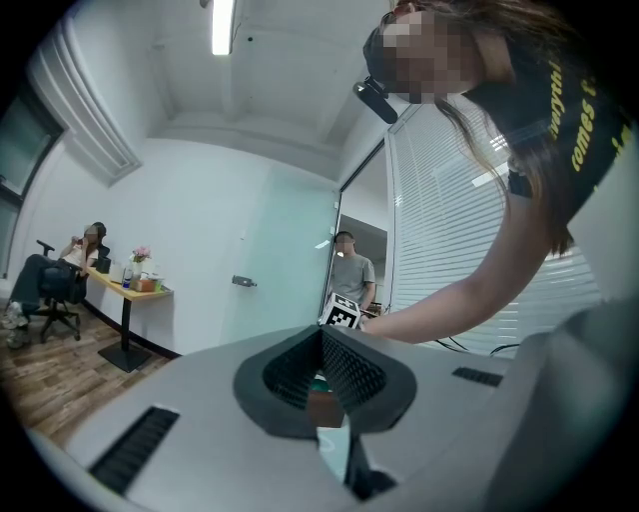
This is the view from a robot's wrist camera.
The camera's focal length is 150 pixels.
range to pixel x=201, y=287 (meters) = 1.195
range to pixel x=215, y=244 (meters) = 1.301
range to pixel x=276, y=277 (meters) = 1.406
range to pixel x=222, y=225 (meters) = 1.351
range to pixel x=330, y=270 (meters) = 1.550
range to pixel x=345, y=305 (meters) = 0.300
